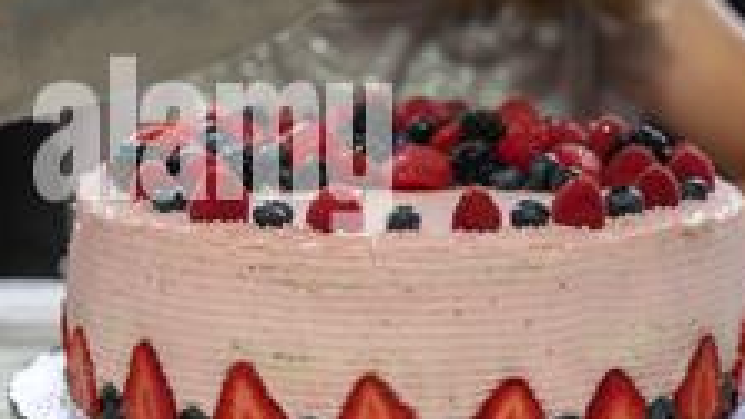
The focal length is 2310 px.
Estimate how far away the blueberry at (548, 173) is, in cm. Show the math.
Endpoints: (532, 162), (564, 184)
True size ≈ 2.0 cm
Size in the image = √((564 − 532)² + (184 − 162)²) = 39 px
Depth = focal length × true size / size in the image = 2310 × 2.0 / 39 = 118.5 cm
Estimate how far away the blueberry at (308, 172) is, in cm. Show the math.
Endpoints: (279, 171), (326, 171)
True size ≈ 2.5 cm
Size in the image = 326 − 279 = 47 px
Depth = focal length × true size / size in the image = 2310 × 2.5 / 47 = 122.9 cm
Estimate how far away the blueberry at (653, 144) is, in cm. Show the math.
Endpoints: (630, 129), (671, 154)
True size ≈ 2.6 cm
Size in the image = √((671 − 630)² + (154 − 129)²) = 48 px
Depth = focal length × true size / size in the image = 2310 × 2.6 / 48 = 125.1 cm
